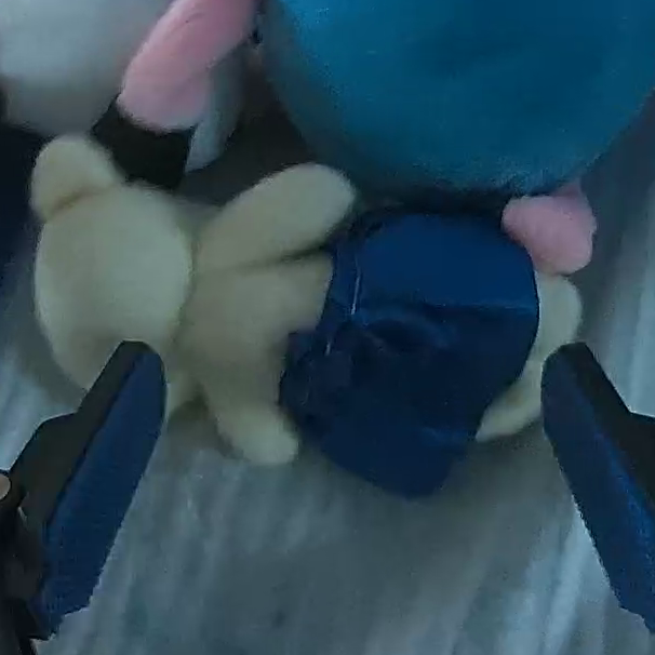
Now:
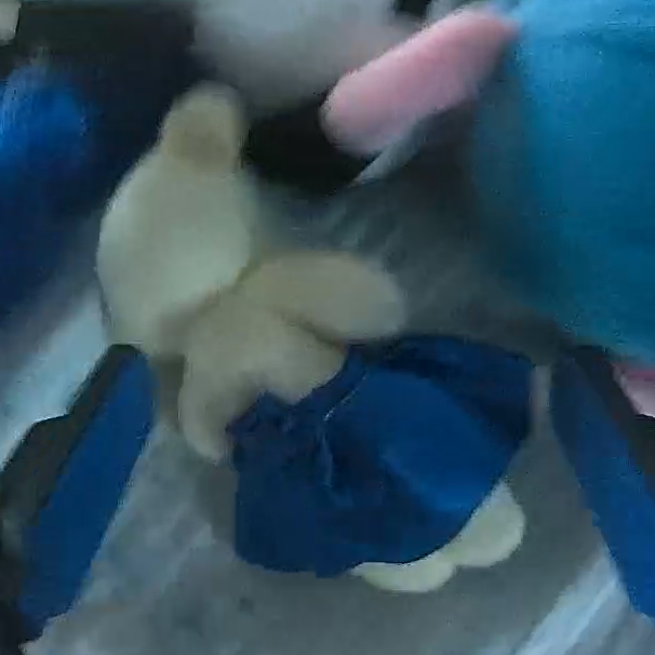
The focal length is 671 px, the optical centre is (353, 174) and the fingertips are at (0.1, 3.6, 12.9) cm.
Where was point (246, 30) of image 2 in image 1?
[41, 66]
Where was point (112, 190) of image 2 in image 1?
[12, 273]
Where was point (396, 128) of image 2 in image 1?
[197, 92]
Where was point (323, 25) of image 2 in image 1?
[100, 34]
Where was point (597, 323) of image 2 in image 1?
[465, 162]
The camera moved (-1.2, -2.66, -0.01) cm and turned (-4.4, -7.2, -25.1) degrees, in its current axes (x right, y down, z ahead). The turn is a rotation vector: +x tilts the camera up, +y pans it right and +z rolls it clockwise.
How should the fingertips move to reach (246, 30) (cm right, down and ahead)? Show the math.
Same point in image 1: (41, 66)
Lens distortion: too large to triangulate
Depth ≈ 13.8 cm
Right of the camera = (x − centre x) × depth ÷ focal length = (246 − 353) × 13.8 ÷ 671 = -2.2 cm
Down from the camera = (y − centre y) × depth ÷ focal length = (30 − 174) × 13.8 ÷ 671 = -3.0 cm
From the fingertips = (right, down, depth) − fingertips = (-2.2, -3.0, 13.8) − (0.1, 3.6, 12.9) = (-2.3, -6.6, 0.9) cm
Is that point where the fingertips would close? no
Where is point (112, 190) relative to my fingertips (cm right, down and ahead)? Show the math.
Same point in image 1: (12, 273)
Lens distortion: large, but it mostly cancels out here
Without the rotation = (12, 273) rotated by (4.4, 7.2, 25.1) degrees = (112, 91)
Parallax in y = 91 − 190 = -99 px
Pixels from centre = 91 − 174 = -83 px
Depth = (focal length × move down − pixels from centre × move ahead) ÷ parallax = (671 × (-2.66) − (-83) × (-0.01)) ÷ (-99) = (-1784.86 − 0.83) ÷ (-99) = -1785.69 ÷ (-99) = 18.0 cm
Right of the camera ≈ -6.8 cm
Down from the camera ≈ 0.4 cm
From the fingertips = (right, down, depth) − fingertips = (-6.8, 0.4, 18.0) − (0.1, 3.6, 12.9) = (-6.9, -3.2, 5.1) cm
Is that point where the fingertips would close? no
